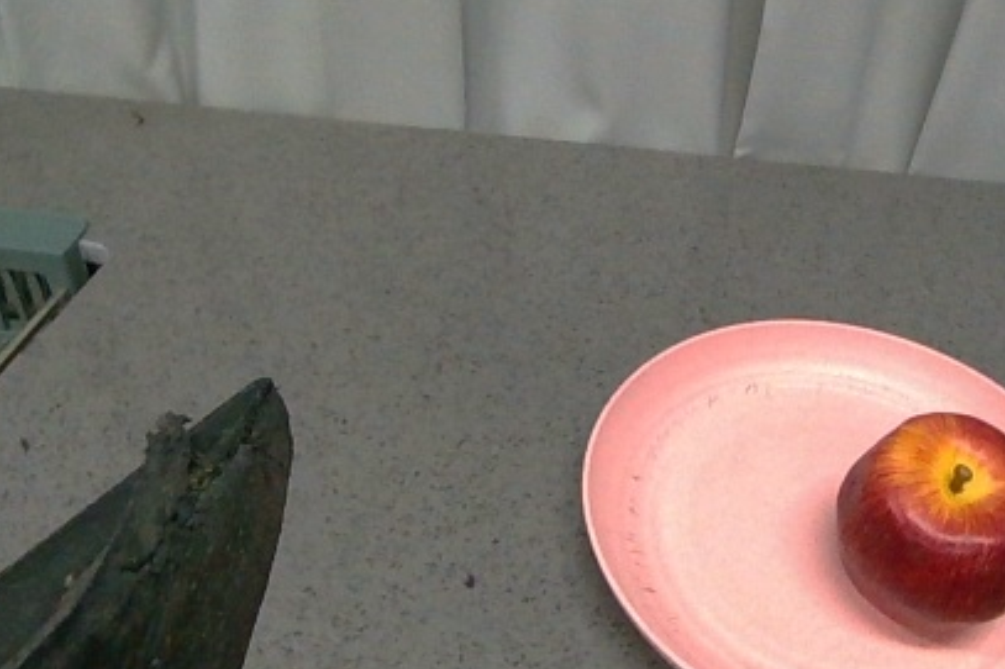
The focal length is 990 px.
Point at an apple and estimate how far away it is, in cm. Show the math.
Pixel: (942, 507)
Edges: (943, 413), (943, 625)
Apparent span = 625 - 413 = 212 px
Physical span ≈ 8.0 cm
Distance = focal length * physical span / apparent span = 990 * 8.0 / 212 = 37.4 cm
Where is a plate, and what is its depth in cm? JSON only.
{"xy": [724, 450], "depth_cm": 47.5}
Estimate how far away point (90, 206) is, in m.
0.642
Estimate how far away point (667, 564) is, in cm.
41.8
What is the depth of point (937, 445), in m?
0.383
